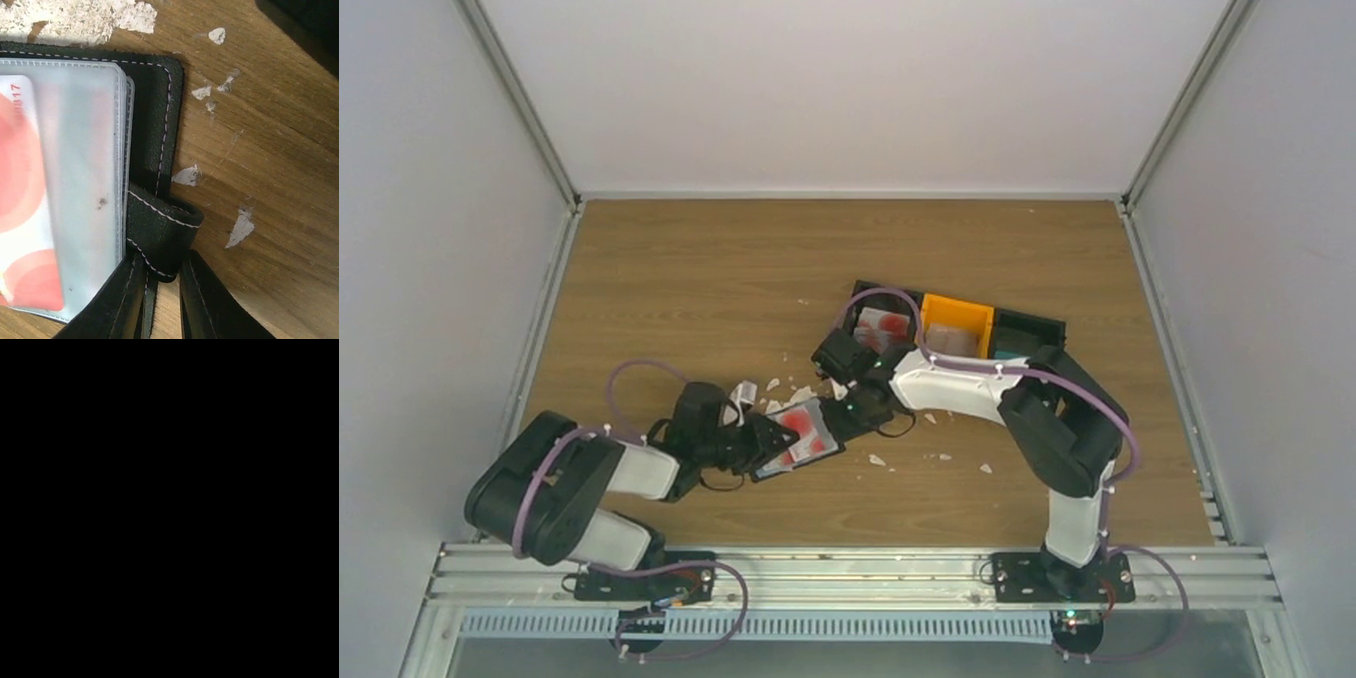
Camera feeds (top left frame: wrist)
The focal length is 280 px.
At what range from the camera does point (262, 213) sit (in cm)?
8.7

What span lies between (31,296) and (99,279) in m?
0.032

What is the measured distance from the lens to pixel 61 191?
0.271 ft

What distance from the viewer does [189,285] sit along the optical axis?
75mm

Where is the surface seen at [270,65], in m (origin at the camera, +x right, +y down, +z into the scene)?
(0.028, -0.029, 0.077)

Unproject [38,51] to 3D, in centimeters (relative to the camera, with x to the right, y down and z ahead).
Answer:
(-4.1, -3.7, 8.6)

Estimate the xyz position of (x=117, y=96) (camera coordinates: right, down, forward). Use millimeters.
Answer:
(-14, -19, 72)

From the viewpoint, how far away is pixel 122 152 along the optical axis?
77 mm

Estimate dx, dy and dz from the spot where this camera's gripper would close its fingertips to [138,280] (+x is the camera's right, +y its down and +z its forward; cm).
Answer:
(-0.7, -0.2, -1.8)

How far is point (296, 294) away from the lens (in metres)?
0.091

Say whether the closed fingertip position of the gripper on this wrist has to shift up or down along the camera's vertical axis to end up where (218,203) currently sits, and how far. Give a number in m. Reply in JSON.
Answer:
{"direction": "up", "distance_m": 0.023}

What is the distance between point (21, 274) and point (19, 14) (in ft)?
0.292

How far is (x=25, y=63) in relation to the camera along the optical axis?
0.076 metres

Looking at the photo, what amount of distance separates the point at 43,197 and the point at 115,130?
0.033 m

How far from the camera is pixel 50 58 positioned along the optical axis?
0.276 feet

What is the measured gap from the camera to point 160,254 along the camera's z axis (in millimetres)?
81

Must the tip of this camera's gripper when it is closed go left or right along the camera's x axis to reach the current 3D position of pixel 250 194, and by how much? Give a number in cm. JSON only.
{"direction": "right", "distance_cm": 2.7}

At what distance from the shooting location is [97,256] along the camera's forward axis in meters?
0.087

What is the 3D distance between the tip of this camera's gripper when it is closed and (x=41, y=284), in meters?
0.044

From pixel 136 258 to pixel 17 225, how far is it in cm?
4.2

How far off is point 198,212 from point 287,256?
32mm
